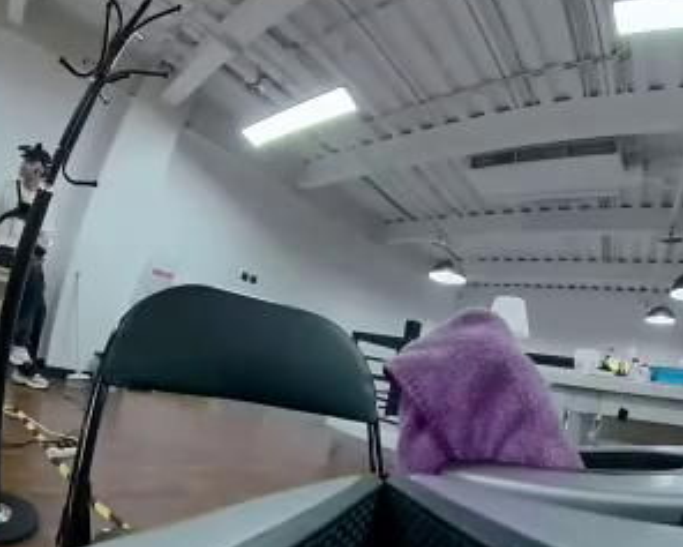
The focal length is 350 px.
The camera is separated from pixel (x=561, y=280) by 4.7 m.
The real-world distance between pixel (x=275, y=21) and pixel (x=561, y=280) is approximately 4.9 m.
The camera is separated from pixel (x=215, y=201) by 3.6 m.
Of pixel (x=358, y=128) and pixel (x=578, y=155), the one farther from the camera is pixel (x=358, y=128).
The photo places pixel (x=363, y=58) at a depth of 2.6 m.
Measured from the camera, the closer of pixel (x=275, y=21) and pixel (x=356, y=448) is pixel (x=275, y=21).
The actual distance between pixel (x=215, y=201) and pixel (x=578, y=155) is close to 3.5 m.
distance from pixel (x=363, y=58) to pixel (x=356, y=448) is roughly 3.1 m
